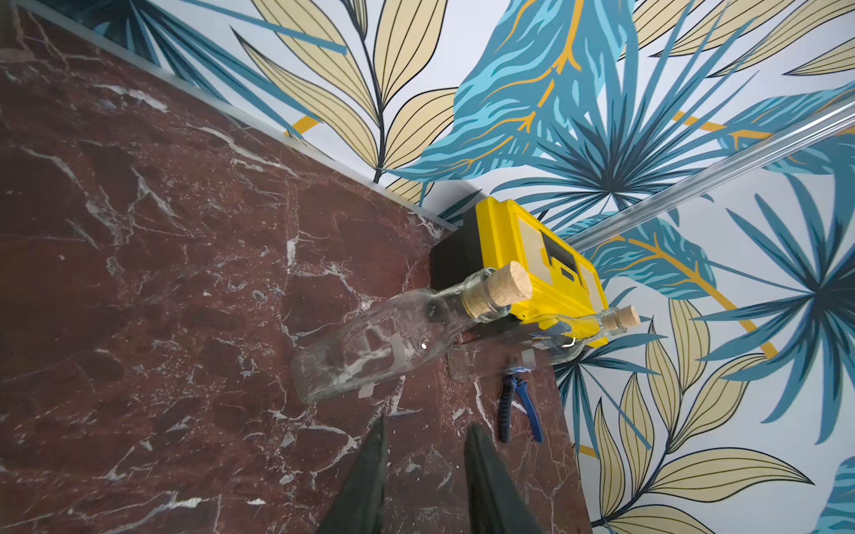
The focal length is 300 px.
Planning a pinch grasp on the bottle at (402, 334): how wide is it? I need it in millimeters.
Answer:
Around 51 millimeters across.
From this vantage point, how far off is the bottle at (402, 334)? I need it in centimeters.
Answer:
I'd estimate 21.4 centimeters.
